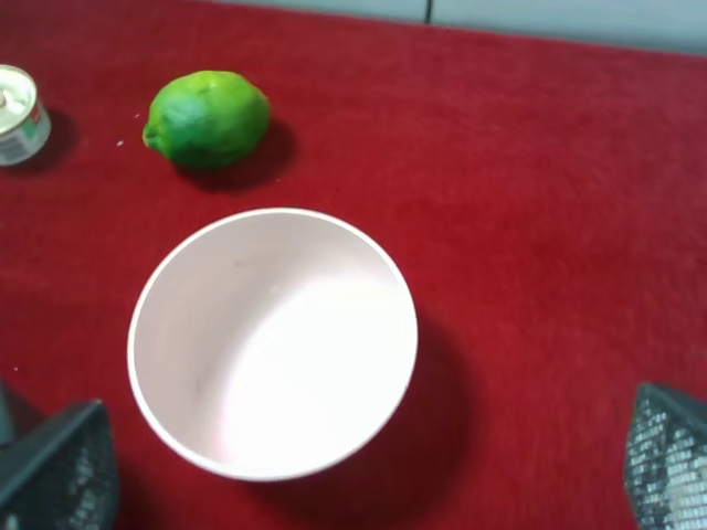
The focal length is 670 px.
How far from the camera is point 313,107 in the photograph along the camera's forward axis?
0.50 meters

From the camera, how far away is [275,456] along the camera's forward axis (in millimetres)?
370

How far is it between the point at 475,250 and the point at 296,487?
0.19m

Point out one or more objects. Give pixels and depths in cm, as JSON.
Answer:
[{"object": "tin can", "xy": [20, 101], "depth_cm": 45.7}, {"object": "bowl", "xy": [176, 287], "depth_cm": 37.9}]

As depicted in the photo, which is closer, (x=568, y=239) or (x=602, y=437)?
(x=602, y=437)

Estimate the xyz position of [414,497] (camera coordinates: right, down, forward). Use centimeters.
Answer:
(3.3, 12.9, 37.8)

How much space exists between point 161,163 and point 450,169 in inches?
8.02

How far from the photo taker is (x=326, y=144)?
486 millimetres

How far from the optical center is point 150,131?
44.0cm

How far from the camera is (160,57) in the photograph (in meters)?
0.52

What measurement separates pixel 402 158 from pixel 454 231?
2.69 inches

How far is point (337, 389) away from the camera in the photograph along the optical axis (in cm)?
39.6

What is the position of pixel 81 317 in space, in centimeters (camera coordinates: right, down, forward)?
(-17.2, 3.2, 42.4)

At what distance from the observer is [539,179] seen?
475 millimetres

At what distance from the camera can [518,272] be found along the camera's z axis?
0.44 metres

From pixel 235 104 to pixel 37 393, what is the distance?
0.700 ft

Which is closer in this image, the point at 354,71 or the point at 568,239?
the point at 568,239

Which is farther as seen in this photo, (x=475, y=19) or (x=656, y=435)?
(x=475, y=19)
